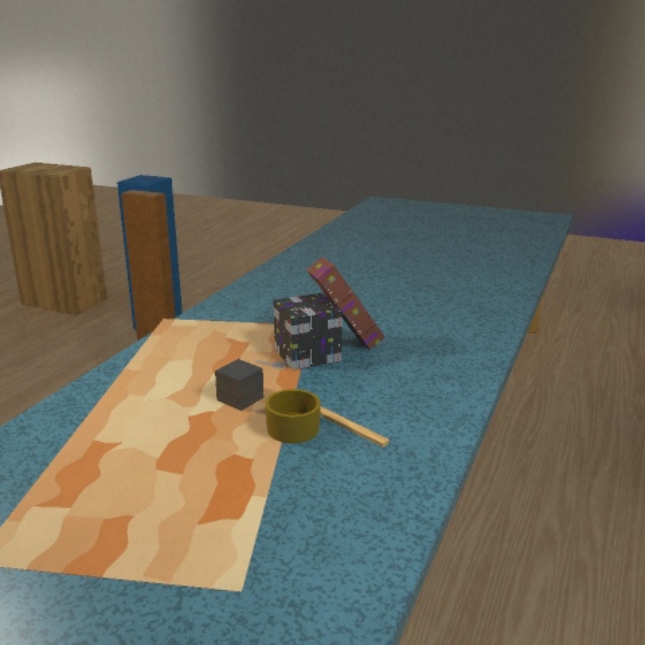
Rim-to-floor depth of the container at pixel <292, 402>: 3.3 cm
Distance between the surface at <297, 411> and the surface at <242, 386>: 8.3 cm
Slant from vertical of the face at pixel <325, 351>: 0°
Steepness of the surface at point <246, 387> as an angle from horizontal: 90°
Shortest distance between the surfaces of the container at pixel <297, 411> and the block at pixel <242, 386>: 4.9 cm
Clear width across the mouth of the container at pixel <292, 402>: 6.3 cm
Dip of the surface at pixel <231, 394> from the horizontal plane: 90°
